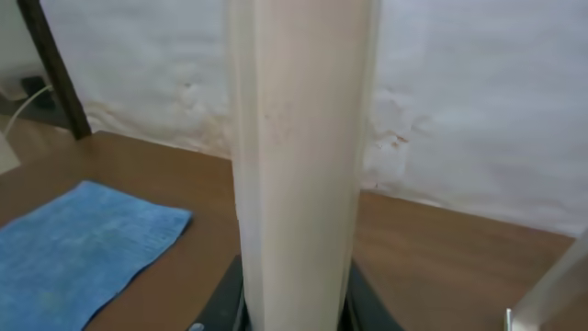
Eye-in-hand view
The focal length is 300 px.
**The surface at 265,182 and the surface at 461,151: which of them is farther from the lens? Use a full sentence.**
Of the two, the surface at 265,182 and the surface at 461,151, the farther is the surface at 461,151.

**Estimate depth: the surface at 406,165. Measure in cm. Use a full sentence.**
From the lens, the surface at 406,165 is about 47.7 cm away.

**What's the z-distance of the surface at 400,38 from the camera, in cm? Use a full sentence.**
From the viewpoint of this photo, the surface at 400,38 is 39.9 cm away.

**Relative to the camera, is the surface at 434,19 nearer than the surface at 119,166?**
yes

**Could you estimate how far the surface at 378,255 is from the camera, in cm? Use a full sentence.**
From the lens, the surface at 378,255 is about 41.1 cm away.

